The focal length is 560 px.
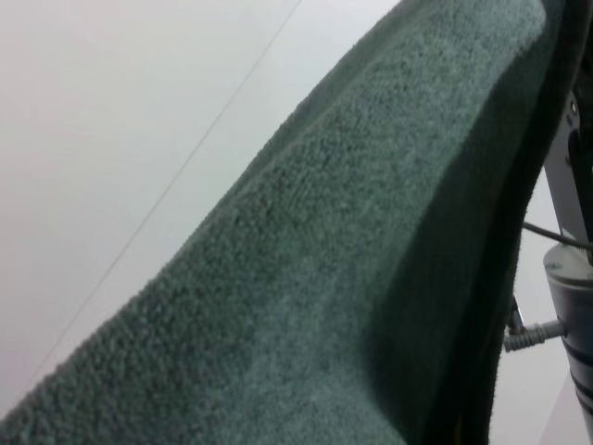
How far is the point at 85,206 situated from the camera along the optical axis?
522mm

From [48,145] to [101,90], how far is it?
0.068 metres

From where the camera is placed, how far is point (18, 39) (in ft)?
1.457

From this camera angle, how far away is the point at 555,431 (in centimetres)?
73.3

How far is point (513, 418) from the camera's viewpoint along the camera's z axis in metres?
0.742

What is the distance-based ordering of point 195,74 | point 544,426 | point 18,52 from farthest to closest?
point 544,426 → point 195,74 → point 18,52

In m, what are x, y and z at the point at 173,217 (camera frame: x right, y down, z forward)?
(-0.125, -0.008, 0.607)

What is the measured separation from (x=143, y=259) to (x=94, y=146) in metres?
0.135

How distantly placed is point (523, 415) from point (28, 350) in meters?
0.601

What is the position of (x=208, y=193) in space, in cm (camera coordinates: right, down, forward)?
(-9.2, -3.6, 63.7)

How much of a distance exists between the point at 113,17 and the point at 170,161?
0.487ft

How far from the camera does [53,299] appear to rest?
523mm

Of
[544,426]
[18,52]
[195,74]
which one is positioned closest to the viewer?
[18,52]

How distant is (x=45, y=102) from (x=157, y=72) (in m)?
0.113

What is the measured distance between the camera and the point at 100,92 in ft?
1.656

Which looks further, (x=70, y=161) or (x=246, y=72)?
(x=246, y=72)

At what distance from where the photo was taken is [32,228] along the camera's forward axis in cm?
48.9

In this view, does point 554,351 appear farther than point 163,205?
Yes

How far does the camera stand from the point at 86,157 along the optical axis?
1.672ft

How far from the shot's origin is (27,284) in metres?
0.498

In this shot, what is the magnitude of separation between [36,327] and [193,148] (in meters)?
0.232

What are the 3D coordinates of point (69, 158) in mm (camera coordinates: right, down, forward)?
(-193, -59, 498)
